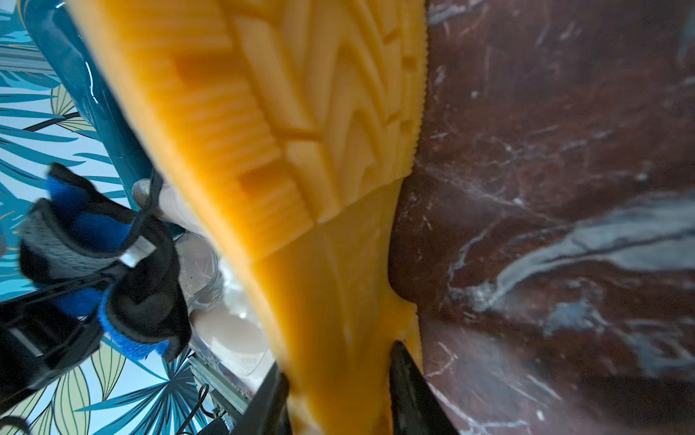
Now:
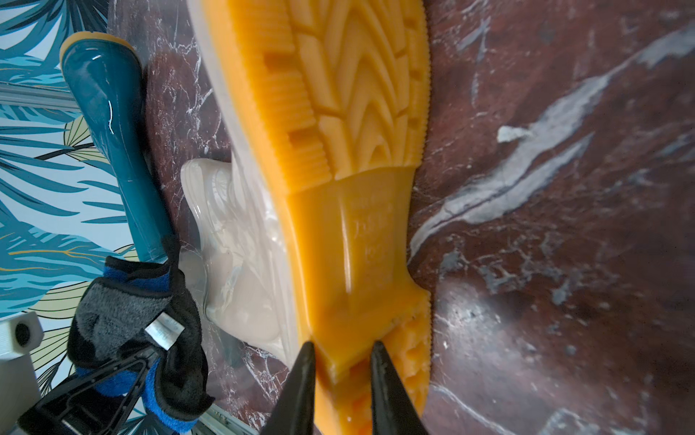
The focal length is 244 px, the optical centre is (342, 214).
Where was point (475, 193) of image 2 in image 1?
[646, 223]
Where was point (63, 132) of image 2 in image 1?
[50, 99]
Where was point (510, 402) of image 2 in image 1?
out of view
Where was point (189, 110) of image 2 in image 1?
hidden
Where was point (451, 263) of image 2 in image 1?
[571, 318]
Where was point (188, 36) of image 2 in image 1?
out of view
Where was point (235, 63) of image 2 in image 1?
moved
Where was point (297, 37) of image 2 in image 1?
moved
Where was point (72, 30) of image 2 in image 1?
out of view
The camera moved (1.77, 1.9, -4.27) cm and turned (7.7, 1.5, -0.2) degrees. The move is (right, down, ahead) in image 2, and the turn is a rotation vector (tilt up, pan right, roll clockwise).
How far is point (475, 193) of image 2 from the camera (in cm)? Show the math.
Match in image 1: (646, 223)
Lens distortion: small
With the camera's turn undone = (646, 223) rotated by (-7.7, -1.5, 0.2) degrees = (634, 256)
Disparity in x = 634 - 475 = 159 px
Pixels from centre = 634 - 342 = 292 px
Depth = (focal length * move right - pixels from centre * move ahead) / disparity = (244 * 1.77 - 292 * (-4.27)) / 159 = (431.88 - (-1246.84)) / 159 = 1678.72 / 159 = 10.6 cm
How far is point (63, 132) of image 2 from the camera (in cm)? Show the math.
Match in image 1: (50, 99)
Lens distortion: small, but non-square pixels can throw off triangulation
Estimated depth ≈ 61.0 cm
